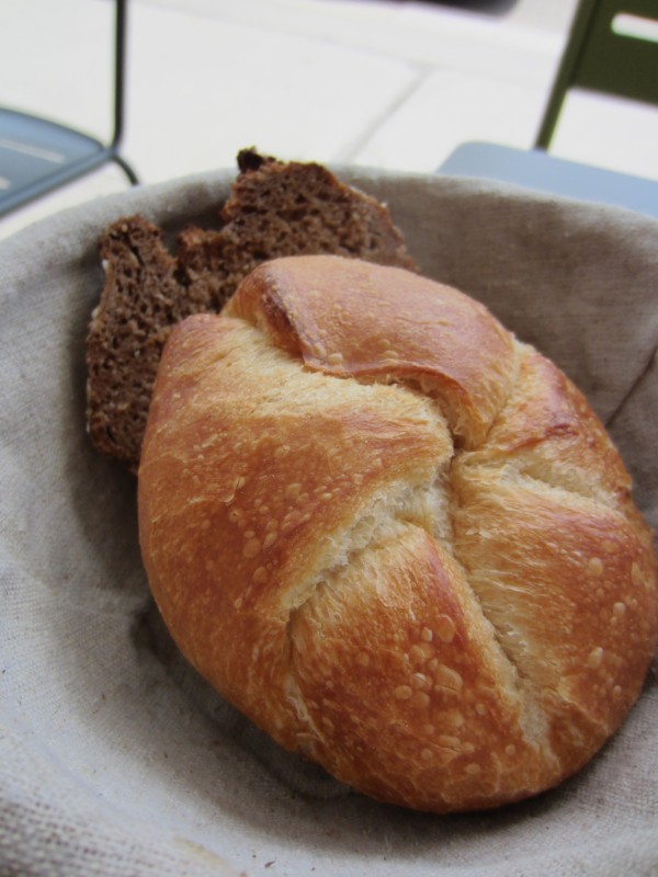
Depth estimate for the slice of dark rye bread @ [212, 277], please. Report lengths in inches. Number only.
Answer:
11.7
